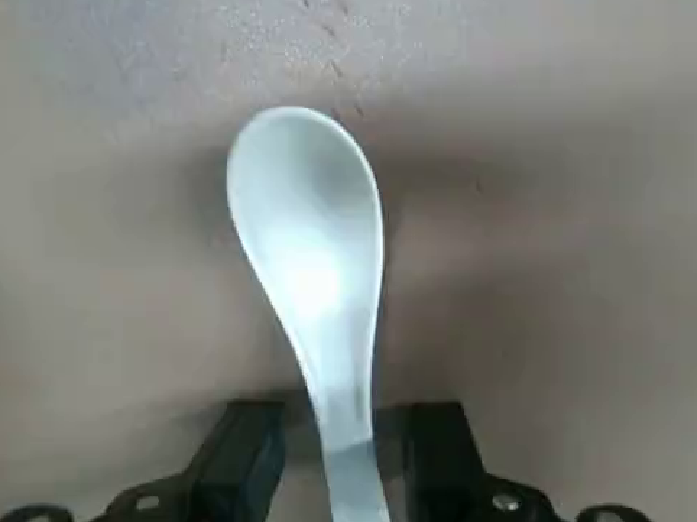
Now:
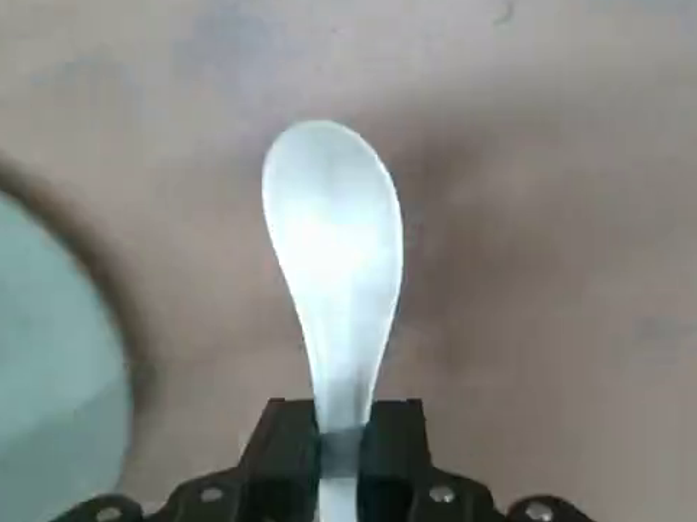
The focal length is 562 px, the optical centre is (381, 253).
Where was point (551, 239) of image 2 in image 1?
[666, 240]
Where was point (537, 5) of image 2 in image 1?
out of view
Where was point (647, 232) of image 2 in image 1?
out of view
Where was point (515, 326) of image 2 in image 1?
[590, 403]
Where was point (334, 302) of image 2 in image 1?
moved
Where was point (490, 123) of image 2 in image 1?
[558, 5]
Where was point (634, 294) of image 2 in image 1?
out of view
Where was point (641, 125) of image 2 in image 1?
out of view
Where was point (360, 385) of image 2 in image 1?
moved
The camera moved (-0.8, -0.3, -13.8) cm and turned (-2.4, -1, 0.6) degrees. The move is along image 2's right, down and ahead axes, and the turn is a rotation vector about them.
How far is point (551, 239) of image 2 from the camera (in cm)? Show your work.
Same point in image 1: (666, 240)
Lens distortion: small
With the camera's turn undone = (666, 240) rotated by (2.4, 1, -0.6) degrees = (679, 213)
Parallax in x = 679 − 551 = 128 px
Pixels from centre = 679 − 381 = 298 px
Depth = (focal length × move right − pixels from centre × move ahead) ÷ parallax = (562 × (-0.8) − 298 × (-13.8)) ÷ 128 = (-449.6 − (-4112.4)) ÷ 128 = 3662.8 ÷ 128 = 28.6 cm
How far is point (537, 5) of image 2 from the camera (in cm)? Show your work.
Same point in image 1: out of view, so can't triangulate
Depth ≈ 25.1 cm
